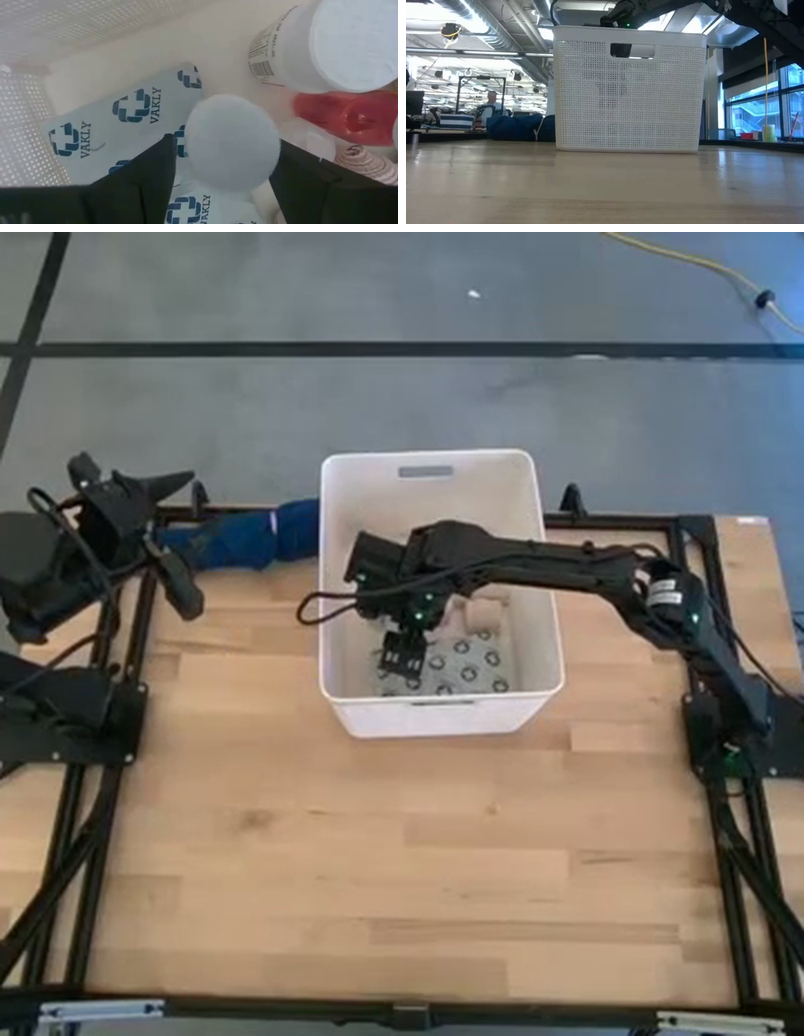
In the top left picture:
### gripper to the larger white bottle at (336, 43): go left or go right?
right

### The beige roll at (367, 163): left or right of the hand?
right

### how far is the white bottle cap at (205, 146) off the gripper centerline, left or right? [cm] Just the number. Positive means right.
-0.8

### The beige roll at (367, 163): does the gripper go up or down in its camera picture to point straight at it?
down

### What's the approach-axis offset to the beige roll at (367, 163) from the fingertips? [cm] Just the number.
3.3

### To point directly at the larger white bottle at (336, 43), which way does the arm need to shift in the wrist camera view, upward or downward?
up

